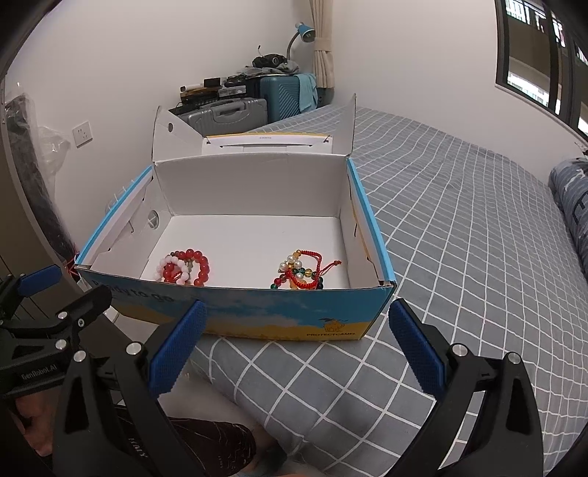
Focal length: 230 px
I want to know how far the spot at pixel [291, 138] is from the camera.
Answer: about 53.4 centimeters
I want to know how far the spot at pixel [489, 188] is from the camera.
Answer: about 61.1 centimeters
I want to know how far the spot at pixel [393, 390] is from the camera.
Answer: about 18.1 centimeters
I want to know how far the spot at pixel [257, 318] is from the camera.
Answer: about 19.3 centimeters
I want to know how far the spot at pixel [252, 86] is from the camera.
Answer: about 95.7 centimeters
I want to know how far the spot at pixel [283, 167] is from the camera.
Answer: about 33.6 centimeters
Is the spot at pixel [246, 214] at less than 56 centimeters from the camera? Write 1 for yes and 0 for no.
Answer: 1
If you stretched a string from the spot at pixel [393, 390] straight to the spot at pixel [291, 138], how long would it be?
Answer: about 55.7 centimeters
